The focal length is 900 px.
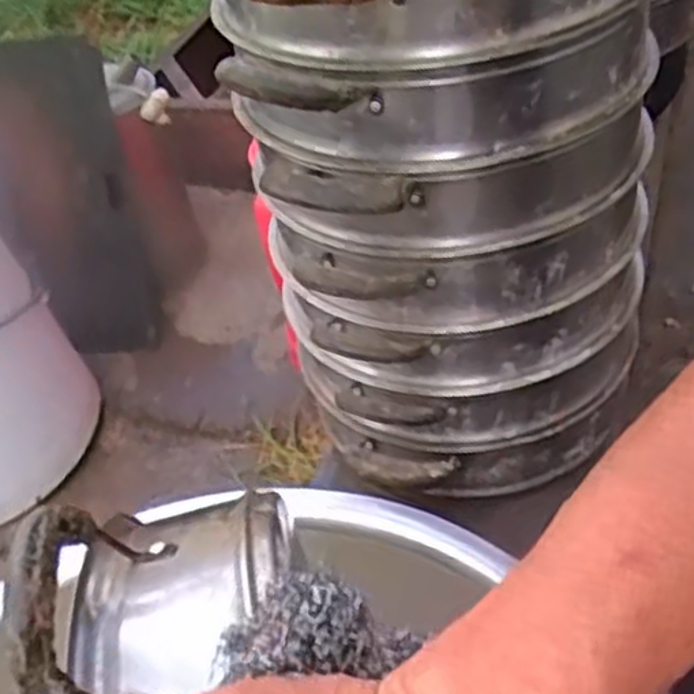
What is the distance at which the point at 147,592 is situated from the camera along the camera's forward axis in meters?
0.383

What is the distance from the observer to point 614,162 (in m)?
0.606

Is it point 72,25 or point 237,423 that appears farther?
point 72,25

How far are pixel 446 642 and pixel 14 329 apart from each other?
31.41 inches

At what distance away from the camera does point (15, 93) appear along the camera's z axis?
1028mm

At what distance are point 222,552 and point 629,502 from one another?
0.190 m

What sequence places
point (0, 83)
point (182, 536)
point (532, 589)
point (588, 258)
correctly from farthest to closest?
point (0, 83) → point (588, 258) → point (182, 536) → point (532, 589)

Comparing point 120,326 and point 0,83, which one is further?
point 120,326

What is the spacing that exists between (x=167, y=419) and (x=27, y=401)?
18.3 cm

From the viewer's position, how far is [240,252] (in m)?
1.293

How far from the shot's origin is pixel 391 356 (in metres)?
0.627

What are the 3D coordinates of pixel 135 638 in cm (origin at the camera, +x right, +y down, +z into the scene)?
(-8.4, 11.6, 37.5)

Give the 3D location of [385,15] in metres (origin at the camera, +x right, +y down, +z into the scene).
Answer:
(0.022, -0.187, 0.495)

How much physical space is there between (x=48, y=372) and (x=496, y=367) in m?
0.574

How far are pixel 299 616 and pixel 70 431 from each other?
0.825 metres

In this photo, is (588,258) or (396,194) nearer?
(396,194)

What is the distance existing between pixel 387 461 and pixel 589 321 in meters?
0.192

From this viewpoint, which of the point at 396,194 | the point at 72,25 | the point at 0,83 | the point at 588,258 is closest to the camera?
the point at 396,194

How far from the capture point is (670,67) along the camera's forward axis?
1088mm

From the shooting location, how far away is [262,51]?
1.843ft

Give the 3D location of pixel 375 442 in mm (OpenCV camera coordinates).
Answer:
(26, 79, 764)

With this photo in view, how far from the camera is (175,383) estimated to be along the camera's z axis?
115.1cm

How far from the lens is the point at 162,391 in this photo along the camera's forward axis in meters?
1.142
